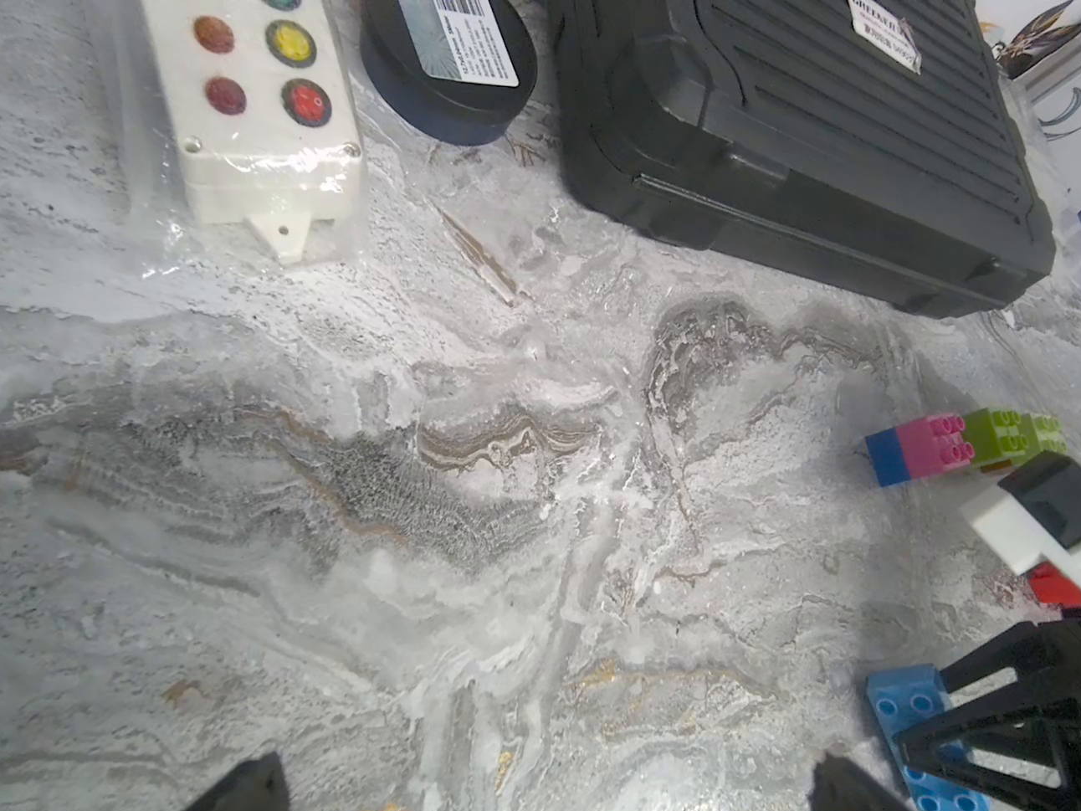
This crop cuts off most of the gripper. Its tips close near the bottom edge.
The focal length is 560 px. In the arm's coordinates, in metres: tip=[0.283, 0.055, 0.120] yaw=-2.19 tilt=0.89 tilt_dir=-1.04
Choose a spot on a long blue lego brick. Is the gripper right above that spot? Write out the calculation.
Long blue lego brick: at (909, 699)
Where the gripper would land: (399, 735)
Gap right in the image ~ 0.253 m
Gap up in the image ~ 0.006 m
Image right, in the arm's axes = (cos(yaw), sin(yaw)) = (cos(-2.19), sin(-2.19)) = (-0.580, -0.814)
Image up, in the arm's axes = (-sin(yaw), cos(yaw)) = (0.814, -0.580)
Move = gap right * image right + gap up * image up = 0.253 * (-0.580, -0.814) + 0.006 * (0.814, -0.580) = (-0.142, -0.209) m
Goal = tip + move = (0.283, 0.055) + (-0.142, -0.209) = (0.141, -0.154) m
Length of the move = sqrt((-0.142)**2 + (-0.209)**2) = 0.253 m
Lined up (within 0.02 m)? 0.253 >= 0.02, so no
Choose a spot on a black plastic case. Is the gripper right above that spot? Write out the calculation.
Black plastic case: at (754, 137)
Where the gripper would land: (399, 735)
Gap right in the image ~ 0.121 m
Gap up in the image ~ 0.230 m
Image right, in the arm's axes = (cos(yaw), sin(yaw)) = (cos(-2.19), sin(-2.19)) = (-0.580, -0.814)
Image up, in the arm's axes = (-sin(yaw), cos(yaw)) = (0.814, -0.580)
Move = gap right * image right + gap up * image up = 0.121 * (-0.580, -0.814) + 0.230 * (0.814, -0.580) = (0.117, -0.232) m
Goal = tip + move = (0.283, 0.055) + (0.117, -0.232) = (0.400, -0.177) m
Length of the move = sqrt(0.117**2 + (-0.232)**2) = 0.260 m
Lined up (within 0.02 m)? 0.260 >= 0.02, so no
